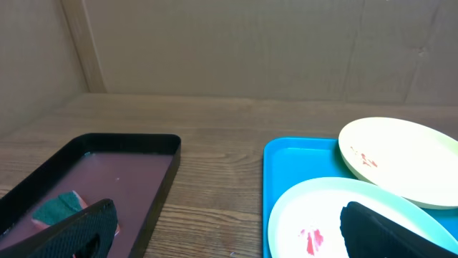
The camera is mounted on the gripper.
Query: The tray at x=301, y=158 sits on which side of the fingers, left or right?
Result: right
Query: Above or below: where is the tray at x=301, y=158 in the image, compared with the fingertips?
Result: above
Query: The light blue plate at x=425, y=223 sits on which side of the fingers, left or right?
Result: right
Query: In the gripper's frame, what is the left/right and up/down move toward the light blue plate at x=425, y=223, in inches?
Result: right: 8.4 inches; down: 5.1 inches
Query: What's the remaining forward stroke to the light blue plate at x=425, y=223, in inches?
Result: 4.3 inches
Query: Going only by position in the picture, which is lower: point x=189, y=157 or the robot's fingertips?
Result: the robot's fingertips
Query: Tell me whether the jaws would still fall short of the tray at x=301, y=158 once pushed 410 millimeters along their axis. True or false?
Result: false
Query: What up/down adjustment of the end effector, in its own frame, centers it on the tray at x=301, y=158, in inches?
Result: down: 5.5 inches
